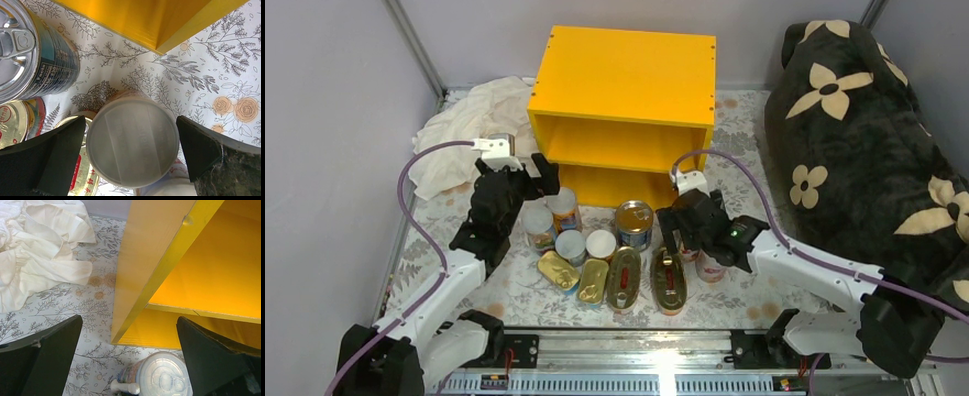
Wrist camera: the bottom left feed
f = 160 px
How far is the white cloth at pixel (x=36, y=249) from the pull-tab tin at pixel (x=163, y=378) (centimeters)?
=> 32.8 centimeters.
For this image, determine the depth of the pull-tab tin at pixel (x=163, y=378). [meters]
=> 0.173 meters.
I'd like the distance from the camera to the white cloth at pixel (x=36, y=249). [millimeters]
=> 317 millimeters.
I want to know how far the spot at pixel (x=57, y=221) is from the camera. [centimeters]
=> 36.8 centimeters.
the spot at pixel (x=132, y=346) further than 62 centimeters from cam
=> No.
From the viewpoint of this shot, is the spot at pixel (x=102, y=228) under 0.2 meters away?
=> No.
